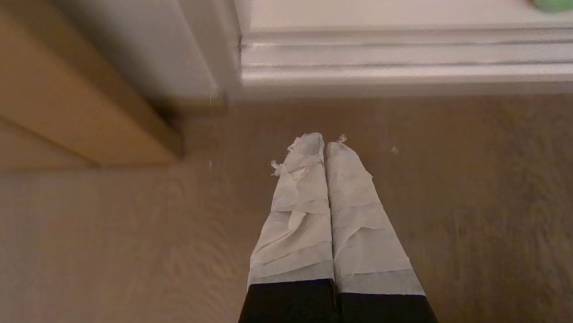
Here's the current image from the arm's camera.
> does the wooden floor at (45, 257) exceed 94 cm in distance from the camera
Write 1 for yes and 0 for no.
0
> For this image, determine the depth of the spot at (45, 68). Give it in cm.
~37 cm
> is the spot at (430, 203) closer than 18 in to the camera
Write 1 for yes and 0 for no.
0
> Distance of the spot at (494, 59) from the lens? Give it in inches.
~28 in
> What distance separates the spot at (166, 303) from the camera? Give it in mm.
~693 mm
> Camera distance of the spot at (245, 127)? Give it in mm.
~765 mm
